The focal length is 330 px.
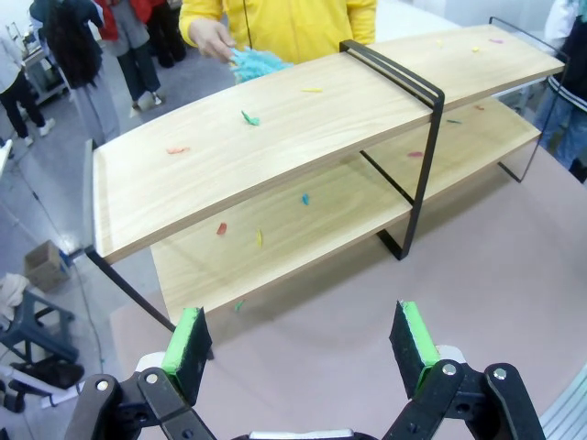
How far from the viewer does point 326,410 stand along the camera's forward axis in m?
0.479

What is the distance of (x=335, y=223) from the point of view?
500mm

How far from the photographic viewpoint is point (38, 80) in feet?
12.068

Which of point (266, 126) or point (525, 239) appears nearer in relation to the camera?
point (266, 126)

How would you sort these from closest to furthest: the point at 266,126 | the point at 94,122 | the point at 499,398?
the point at 499,398
the point at 266,126
the point at 94,122

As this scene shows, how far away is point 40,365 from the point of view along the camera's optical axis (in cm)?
125.0

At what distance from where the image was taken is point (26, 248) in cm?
198.1

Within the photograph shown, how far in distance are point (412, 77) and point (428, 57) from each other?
11.6 centimetres

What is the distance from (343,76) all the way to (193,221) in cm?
27.8

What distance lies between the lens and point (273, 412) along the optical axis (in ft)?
1.590

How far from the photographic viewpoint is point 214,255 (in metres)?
0.491

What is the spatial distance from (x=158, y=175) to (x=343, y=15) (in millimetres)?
652

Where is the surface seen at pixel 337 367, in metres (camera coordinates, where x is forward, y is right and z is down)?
(0.520, 0.073, 0.238)

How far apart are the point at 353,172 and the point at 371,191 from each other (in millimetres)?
51

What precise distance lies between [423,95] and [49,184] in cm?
320.3

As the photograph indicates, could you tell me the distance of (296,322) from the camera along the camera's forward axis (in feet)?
1.893

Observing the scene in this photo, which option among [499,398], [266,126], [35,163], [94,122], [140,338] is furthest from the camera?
[35,163]

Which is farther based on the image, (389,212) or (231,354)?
(231,354)

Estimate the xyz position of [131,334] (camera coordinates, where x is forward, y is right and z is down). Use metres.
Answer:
(0.586, -0.323, 0.218)

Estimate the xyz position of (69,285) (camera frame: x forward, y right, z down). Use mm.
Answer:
(1737, -1408, 381)

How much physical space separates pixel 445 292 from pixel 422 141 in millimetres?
288

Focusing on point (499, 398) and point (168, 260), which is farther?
point (168, 260)

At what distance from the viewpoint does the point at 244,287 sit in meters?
0.455
